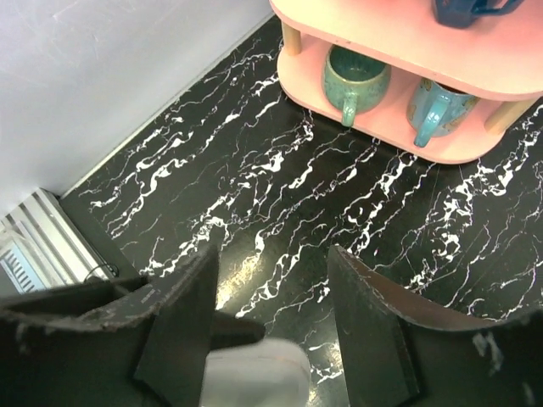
The spot at pixel 309,112 sits 59.4 cm from the camera.
In this photo, of the spot at pixel 402,259 and the spot at pixel 398,309, the one closer to the camera is the spot at pixel 398,309.
Relative to the camera, the spot at pixel 144,97 sits at a depth of 63.0 cm.
The real-world distance between the spot at pixel 144,97 and the spot at pixel 529,266 is approximately 70.2 cm.
The straight-line distance between the spot at pixel 309,112 and the spot at pixel 112,67 is 34.0 cm.
Of the spot at pixel 103,78 and the spot at pixel 529,266, the one farther from the camera is the spot at pixel 103,78.
In camera coordinates, the spot at pixel 112,67 has a depth of 54.6 cm.
